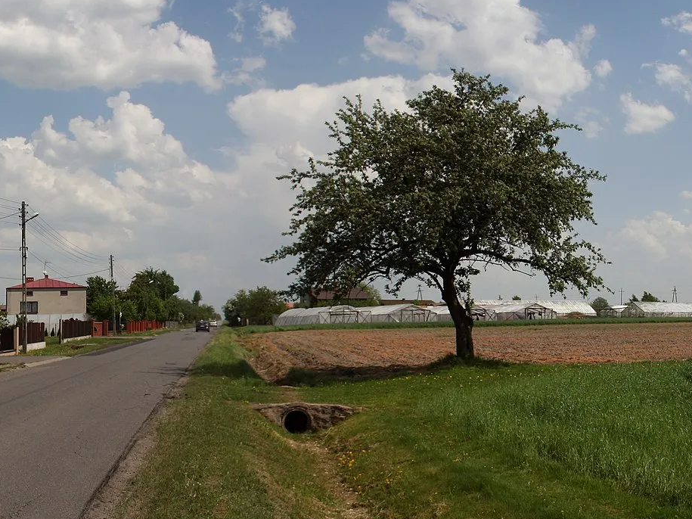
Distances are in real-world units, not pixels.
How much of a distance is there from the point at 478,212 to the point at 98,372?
1455 centimetres

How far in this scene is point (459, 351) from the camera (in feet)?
91.8

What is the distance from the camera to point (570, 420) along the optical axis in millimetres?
12570

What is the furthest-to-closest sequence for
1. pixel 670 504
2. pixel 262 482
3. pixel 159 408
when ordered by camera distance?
pixel 159 408
pixel 262 482
pixel 670 504

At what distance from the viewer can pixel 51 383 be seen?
1003 inches

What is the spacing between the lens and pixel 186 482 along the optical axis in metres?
9.86

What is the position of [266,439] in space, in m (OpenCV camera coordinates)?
(-1.34, 3.02, 14.76)

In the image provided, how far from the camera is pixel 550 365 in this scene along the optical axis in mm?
27802

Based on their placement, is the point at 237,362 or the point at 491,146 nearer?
the point at 491,146

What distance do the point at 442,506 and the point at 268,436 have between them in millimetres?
6476

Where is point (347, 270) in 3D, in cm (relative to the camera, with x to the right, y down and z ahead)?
(3, 32, 2602)

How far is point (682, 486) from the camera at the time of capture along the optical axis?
792cm

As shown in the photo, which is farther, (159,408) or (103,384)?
(103,384)

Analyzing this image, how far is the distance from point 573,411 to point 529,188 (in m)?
13.0

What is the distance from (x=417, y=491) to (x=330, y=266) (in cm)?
1672

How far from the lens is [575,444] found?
10441 millimetres

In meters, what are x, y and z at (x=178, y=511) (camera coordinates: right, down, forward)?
(-1.63, 2.43, 8.44)

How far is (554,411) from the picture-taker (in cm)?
1334

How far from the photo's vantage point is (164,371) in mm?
31454

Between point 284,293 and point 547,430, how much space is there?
1648 centimetres

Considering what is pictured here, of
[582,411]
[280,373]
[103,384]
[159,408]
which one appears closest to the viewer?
[582,411]

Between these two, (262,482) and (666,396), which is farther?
(666,396)

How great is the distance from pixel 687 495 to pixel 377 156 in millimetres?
18834
